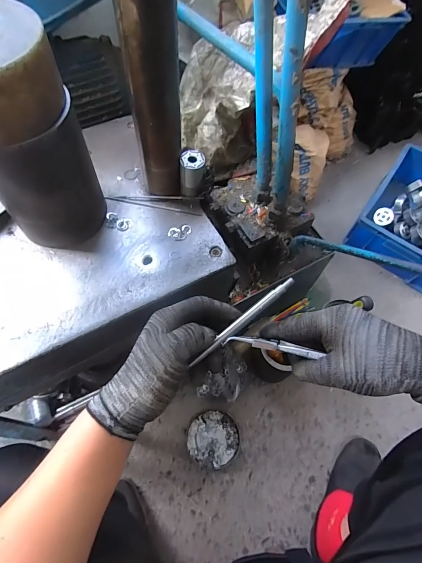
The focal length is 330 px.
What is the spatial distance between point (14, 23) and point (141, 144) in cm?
19.0

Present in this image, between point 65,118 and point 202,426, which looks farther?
point 202,426

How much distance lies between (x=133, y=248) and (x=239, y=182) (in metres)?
0.307

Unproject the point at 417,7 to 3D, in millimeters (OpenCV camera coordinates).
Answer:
(635, -841, 1019)

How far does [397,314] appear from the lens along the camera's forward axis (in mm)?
979

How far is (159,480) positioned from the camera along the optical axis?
2.420ft

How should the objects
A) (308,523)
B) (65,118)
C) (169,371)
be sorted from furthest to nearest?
(308,523), (65,118), (169,371)

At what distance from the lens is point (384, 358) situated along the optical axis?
0.292 metres

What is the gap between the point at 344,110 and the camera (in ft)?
3.755

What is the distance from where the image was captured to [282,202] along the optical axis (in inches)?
23.44

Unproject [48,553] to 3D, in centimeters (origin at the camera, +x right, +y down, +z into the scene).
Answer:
(-12.9, 21.6, 26.5)

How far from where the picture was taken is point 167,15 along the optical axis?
0.338 m

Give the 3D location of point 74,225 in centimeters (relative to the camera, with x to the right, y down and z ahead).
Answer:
(-19.4, -7.9, 47.4)

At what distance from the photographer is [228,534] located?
0.700 metres

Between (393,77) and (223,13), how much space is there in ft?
2.348

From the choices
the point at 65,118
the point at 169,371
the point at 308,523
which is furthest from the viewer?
the point at 308,523

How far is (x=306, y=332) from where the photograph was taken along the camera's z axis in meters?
0.337

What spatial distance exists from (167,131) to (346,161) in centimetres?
100.1

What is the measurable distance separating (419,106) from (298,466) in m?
1.234

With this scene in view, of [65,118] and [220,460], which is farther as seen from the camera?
[220,460]

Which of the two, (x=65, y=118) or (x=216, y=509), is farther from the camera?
(x=216, y=509)

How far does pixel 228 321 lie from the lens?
35.5 centimetres

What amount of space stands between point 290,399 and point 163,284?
536mm
